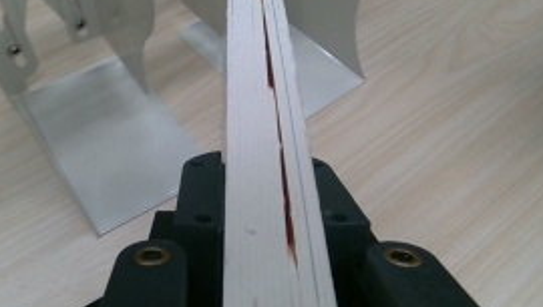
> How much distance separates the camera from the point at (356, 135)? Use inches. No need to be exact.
13 in
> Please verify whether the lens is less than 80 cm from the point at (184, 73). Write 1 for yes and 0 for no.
1
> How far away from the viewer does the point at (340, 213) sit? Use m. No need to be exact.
0.09 m
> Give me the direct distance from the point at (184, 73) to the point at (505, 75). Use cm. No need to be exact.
26 cm
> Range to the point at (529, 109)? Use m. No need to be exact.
0.35 m
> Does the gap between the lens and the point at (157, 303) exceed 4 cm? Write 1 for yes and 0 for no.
1
